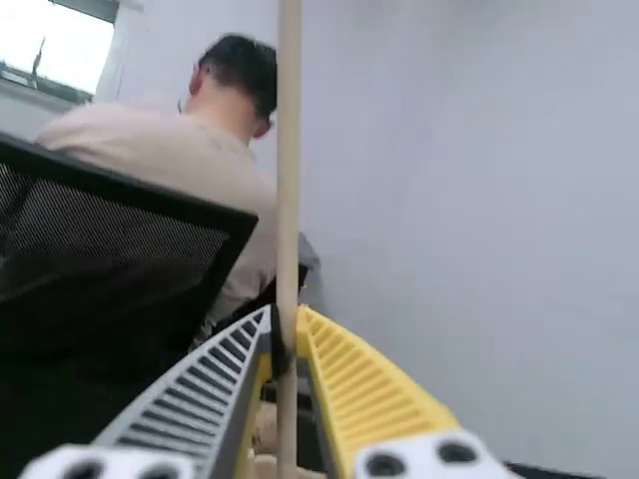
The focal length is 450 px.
pixel (142, 364) camera depth ... 69.3cm
camera range to pixel (4, 40) ... 256.9cm
front-most of pixel (257, 191), pixel (578, 79) ... Pixel (257, 191)
measured distance pixel (269, 54) to pixel (4, 40) ... 259.4cm
